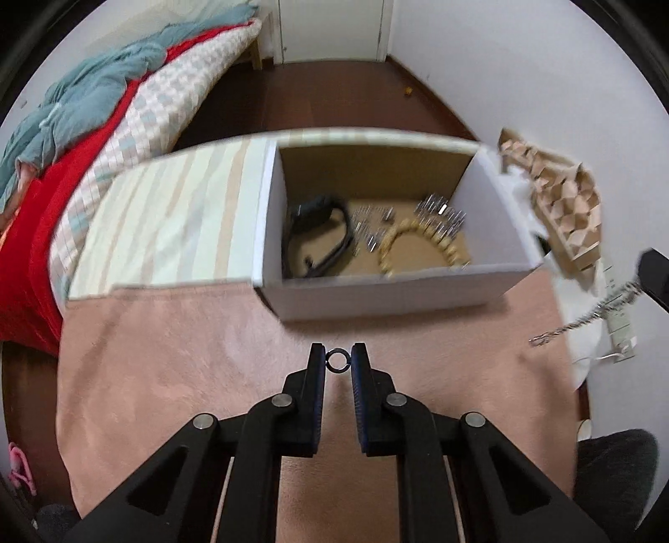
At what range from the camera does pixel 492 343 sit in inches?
7.28

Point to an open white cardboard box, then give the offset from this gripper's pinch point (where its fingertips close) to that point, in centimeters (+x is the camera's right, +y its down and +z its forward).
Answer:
(389, 288), offset (3.0, -3.2, 1.3)

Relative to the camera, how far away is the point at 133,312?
18.3 centimetres

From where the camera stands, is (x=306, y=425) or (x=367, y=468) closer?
(x=306, y=425)

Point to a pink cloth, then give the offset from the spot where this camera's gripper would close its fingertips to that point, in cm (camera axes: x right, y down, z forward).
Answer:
[188, 355], offset (-11.7, 2.3, 4.3)

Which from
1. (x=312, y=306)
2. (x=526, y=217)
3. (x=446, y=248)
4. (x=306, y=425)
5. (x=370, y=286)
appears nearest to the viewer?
(x=306, y=425)

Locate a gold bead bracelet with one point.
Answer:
(418, 247)

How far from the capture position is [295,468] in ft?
0.473

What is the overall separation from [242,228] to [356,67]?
2013 millimetres

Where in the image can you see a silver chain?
[592,316]

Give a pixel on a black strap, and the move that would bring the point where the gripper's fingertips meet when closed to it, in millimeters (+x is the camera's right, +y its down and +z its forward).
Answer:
(322, 238), offset (-12, -73, 89)

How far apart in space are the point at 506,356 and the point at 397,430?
6.65 inches

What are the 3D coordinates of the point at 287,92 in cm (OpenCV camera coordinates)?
(-29.0, -114.0, 119.6)

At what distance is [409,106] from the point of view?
1163 mm

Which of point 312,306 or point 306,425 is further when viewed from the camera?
point 312,306

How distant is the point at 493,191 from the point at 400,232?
3.60 inches

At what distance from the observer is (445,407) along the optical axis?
0.539 ft

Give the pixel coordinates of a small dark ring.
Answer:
(337, 361)

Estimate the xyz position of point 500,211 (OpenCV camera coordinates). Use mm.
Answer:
(128, -57, 166)

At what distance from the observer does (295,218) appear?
196mm

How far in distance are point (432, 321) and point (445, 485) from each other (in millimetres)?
158

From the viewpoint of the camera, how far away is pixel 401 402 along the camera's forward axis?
0.078 meters

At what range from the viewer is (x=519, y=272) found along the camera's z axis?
0.464 ft
